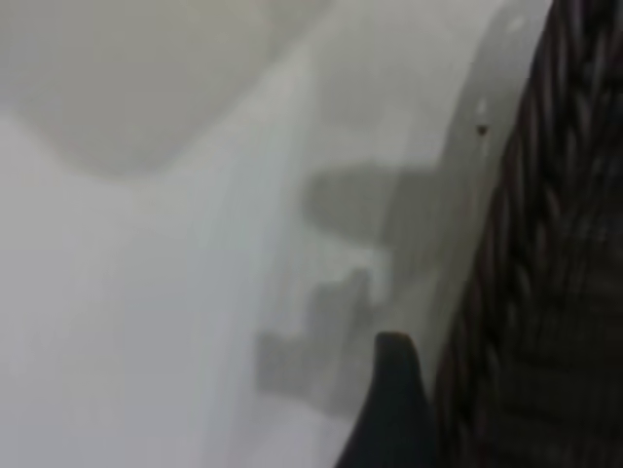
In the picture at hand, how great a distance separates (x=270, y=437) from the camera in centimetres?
26.0

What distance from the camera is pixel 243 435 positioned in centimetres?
26.6

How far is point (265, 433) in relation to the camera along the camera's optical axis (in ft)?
0.85

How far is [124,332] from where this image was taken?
26.9 centimetres

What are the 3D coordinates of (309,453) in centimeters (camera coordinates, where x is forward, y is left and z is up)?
(25.7, 0.4, -9.1)

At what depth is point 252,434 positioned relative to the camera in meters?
0.27

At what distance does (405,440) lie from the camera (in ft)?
0.28

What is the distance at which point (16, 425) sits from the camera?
278mm

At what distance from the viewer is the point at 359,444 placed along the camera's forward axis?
0.09 m

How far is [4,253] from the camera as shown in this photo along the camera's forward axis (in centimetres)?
27.3

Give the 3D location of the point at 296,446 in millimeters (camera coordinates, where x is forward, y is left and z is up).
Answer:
(258, 9, -88)
